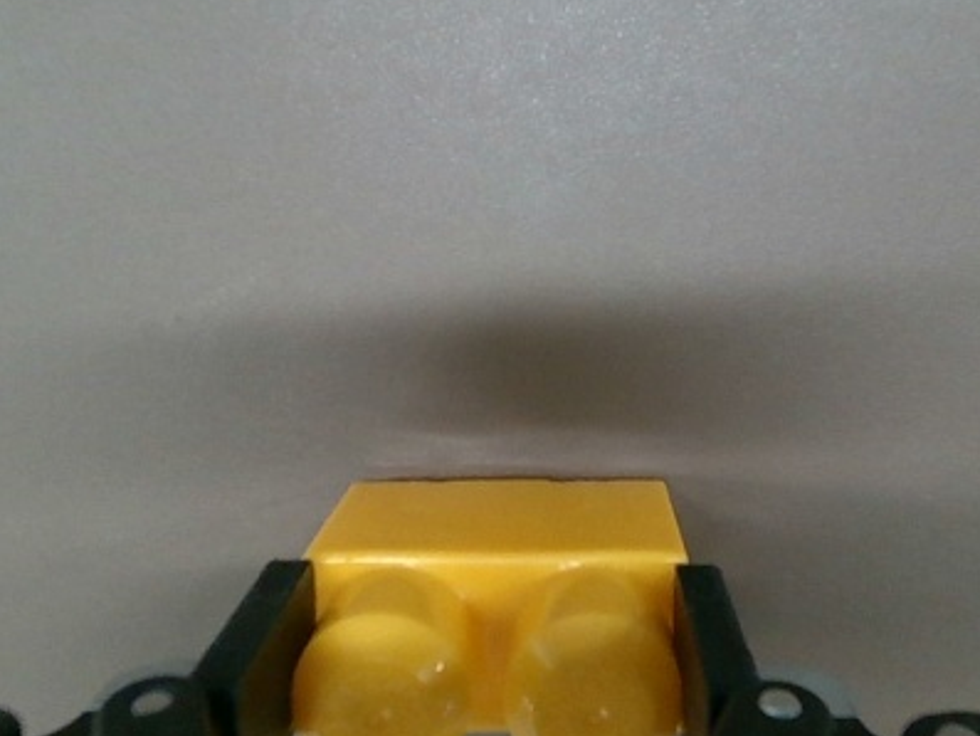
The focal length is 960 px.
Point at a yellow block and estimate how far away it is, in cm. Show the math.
Pixel: (482, 606)
Opposite edges: (317, 632), (670, 632)
Size in the image = 670 - 317 = 353 px
True size: about 5.1 cm
Distance = focal length * true size / size in the image = 960 * 5.1 / 353 = 13.9 cm
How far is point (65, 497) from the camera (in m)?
0.20
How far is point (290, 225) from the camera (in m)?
0.19
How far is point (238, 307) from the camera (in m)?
0.19
